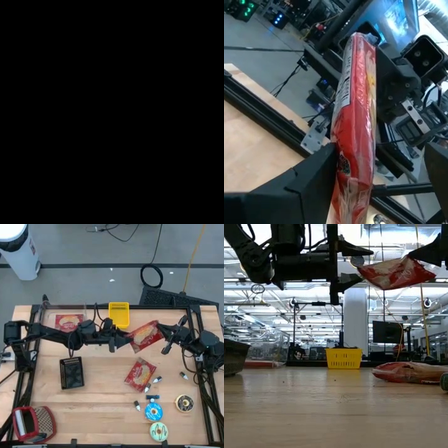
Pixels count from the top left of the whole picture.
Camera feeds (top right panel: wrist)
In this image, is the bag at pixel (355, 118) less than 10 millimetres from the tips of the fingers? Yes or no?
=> no
